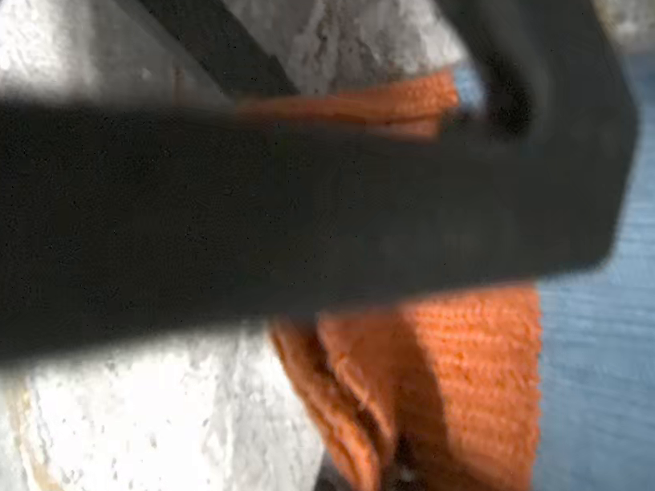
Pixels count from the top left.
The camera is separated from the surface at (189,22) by 3 inches.
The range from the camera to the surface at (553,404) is 3 inches.
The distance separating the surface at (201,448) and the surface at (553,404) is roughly 3 inches.
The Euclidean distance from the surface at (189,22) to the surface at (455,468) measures 3 inches.
